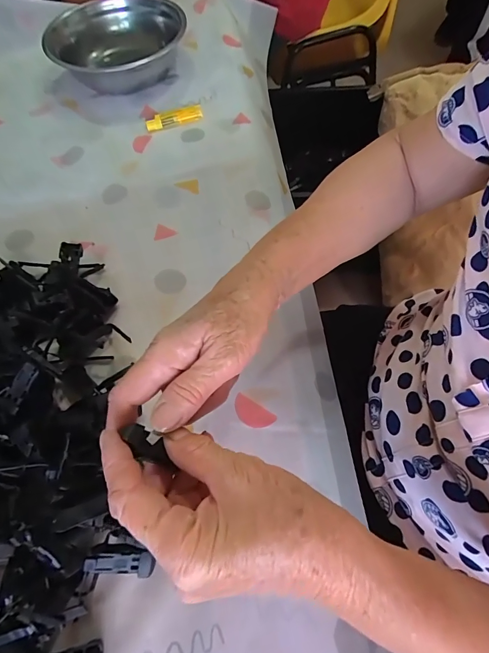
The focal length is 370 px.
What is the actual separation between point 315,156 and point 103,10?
26.00 inches

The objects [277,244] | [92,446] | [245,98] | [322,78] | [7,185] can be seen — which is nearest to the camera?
[277,244]

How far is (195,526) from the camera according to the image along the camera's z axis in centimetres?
17.4

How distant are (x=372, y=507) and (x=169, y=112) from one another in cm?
56.1

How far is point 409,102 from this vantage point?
1.919 feet

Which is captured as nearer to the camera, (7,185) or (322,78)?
(7,185)

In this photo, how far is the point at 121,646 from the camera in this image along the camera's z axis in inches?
10.33

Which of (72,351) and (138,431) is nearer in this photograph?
(138,431)

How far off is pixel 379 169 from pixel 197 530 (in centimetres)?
31.3

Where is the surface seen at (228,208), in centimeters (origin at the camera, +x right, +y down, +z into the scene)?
(-1.9, -13.7, 42.2)

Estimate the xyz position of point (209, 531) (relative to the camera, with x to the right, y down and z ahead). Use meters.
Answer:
(-0.016, 0.095, 0.173)

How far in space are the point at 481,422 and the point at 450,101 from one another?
230 mm

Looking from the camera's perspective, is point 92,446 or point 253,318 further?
point 92,446

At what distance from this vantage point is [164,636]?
10.36 inches

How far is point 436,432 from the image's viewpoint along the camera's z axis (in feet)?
0.951

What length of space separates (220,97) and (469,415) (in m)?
0.521

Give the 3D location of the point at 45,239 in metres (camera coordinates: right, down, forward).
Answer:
(-0.232, -0.102, 0.429)

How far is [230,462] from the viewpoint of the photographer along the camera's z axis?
0.200 metres

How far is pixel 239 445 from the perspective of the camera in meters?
0.314

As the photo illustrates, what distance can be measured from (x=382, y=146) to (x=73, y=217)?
1.154 ft

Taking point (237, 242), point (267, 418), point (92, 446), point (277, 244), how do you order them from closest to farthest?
point (277, 244) → point (92, 446) → point (267, 418) → point (237, 242)

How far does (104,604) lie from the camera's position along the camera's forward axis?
275 mm

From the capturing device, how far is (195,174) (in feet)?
1.516
